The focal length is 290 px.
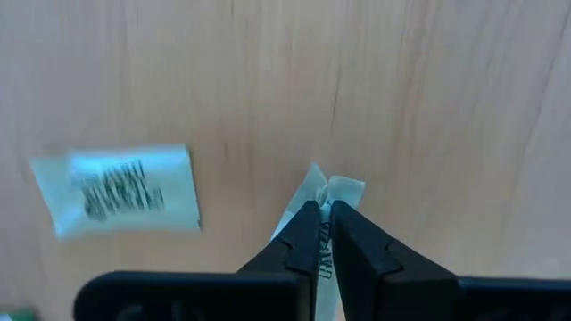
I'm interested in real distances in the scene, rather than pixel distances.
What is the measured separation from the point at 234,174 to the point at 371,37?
0.07m

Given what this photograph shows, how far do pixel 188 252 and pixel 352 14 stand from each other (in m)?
0.10

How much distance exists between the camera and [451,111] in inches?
3.70

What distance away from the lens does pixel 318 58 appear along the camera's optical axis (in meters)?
0.09

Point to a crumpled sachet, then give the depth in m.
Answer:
(328,185), 0.103 m

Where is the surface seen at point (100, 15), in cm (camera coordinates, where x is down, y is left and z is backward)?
(-4.9, 6.2, -9.4)

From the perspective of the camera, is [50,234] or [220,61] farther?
[50,234]

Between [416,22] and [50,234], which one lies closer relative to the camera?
[416,22]

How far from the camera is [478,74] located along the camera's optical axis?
0.296 feet

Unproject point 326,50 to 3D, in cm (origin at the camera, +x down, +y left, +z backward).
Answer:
(-3.6, -1.2, -9.2)

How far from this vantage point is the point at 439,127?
0.314 feet

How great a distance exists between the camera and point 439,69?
91 mm

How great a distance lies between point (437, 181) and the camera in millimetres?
101

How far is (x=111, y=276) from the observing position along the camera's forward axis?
3.5 cm

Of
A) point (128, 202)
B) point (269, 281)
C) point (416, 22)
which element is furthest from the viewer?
point (128, 202)

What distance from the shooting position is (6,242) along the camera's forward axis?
0.399ft

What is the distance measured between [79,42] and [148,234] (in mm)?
74

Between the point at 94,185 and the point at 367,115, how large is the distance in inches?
4.15
